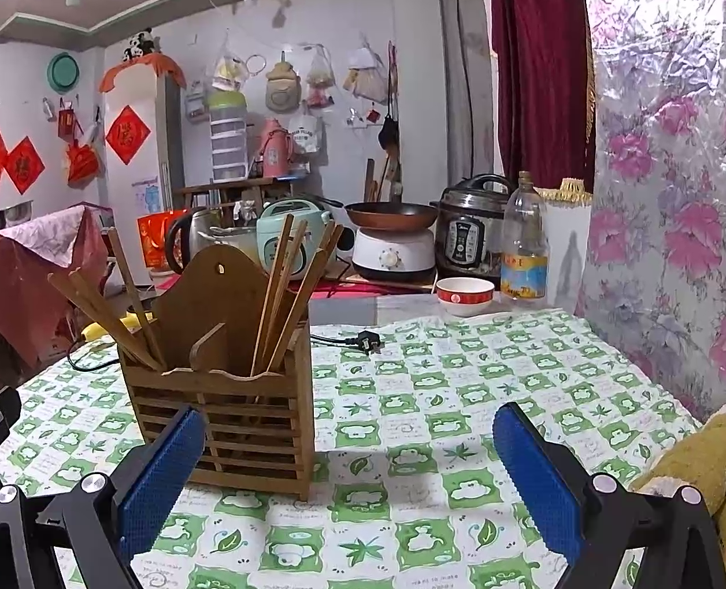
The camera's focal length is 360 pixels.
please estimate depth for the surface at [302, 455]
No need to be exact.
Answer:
About 24 cm.
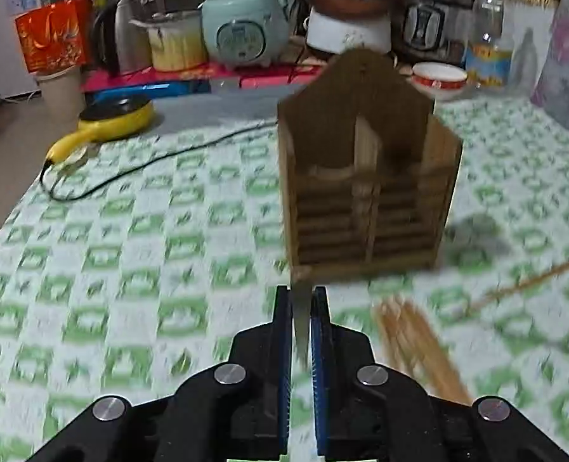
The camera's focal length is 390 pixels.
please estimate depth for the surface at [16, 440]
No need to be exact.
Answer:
About 22 cm.
